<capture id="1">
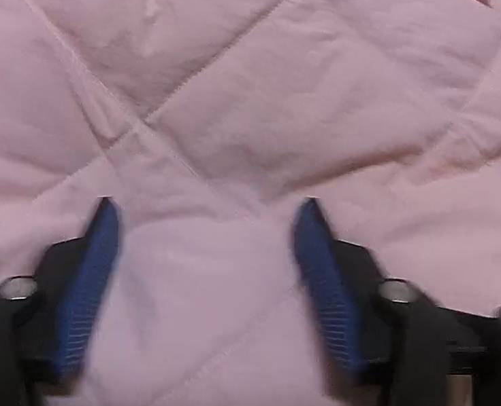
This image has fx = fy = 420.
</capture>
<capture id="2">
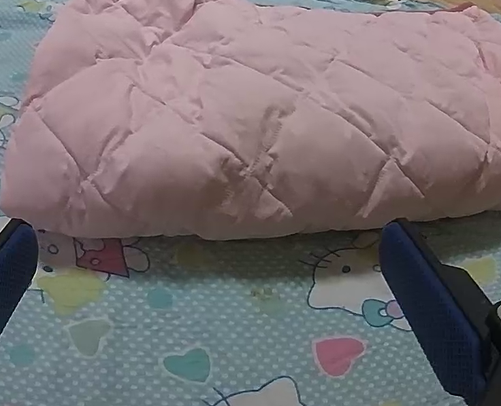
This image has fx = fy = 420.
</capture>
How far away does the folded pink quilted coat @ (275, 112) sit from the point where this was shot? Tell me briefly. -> 27.0 cm.
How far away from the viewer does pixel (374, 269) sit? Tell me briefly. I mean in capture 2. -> Looks like 31.2 cm.
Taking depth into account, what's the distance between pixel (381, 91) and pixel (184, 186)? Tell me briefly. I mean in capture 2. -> Straight line: 16.7 cm.
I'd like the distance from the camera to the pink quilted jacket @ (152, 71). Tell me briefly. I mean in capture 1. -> Looks like 11.4 cm.
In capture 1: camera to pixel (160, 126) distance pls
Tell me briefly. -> Pixel (160, 126) sits about 11.4 cm away.
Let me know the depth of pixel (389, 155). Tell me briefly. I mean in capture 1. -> Maybe 12.3 cm.
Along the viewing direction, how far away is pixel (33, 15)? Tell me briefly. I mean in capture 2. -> The depth is 47.0 cm.
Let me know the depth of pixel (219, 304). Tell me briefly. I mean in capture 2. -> Estimated at 27.7 cm.
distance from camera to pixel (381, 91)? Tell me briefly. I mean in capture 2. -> About 30.3 cm from the camera.
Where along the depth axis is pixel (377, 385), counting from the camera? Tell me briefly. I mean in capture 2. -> Somewhere near 25.2 cm.
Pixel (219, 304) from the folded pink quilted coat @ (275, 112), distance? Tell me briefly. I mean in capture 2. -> I'd say 13.3 cm.
